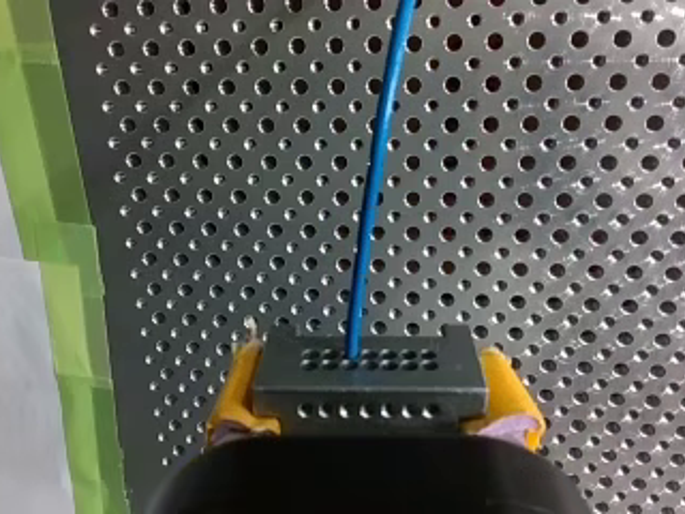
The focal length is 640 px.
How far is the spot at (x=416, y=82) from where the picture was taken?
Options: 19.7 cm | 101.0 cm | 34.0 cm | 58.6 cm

34.0 cm

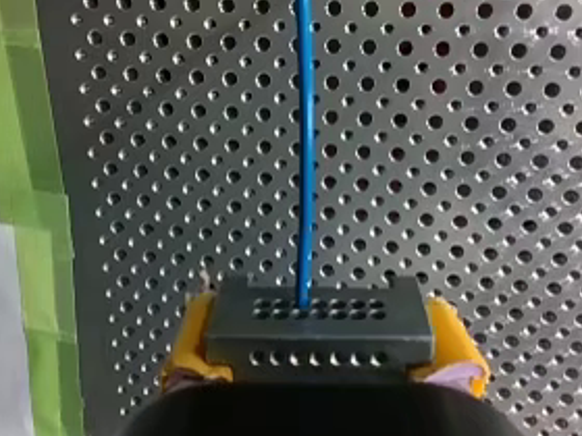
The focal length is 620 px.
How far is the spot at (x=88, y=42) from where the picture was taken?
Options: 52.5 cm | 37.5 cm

37.5 cm

